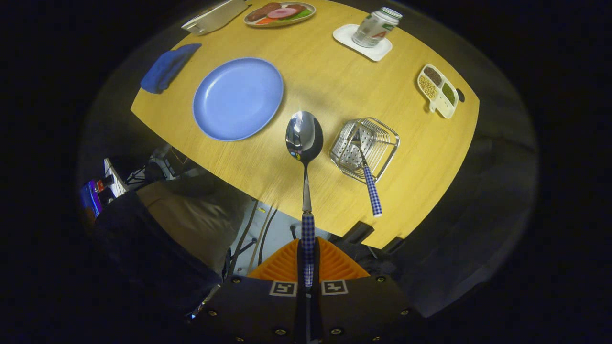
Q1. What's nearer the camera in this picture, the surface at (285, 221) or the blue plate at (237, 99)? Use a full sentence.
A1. In the comparison between the surface at (285, 221) and the blue plate at (237, 99), the closer to the camera is the blue plate at (237, 99).

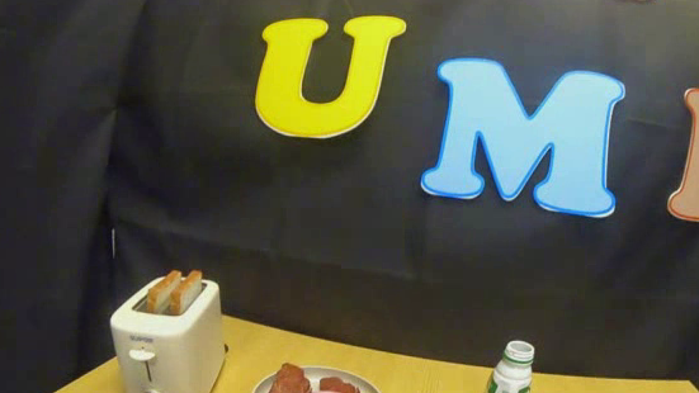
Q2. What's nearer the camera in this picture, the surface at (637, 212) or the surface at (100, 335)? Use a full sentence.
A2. In the comparison between the surface at (637, 212) and the surface at (100, 335), the closer to the camera is the surface at (637, 212).

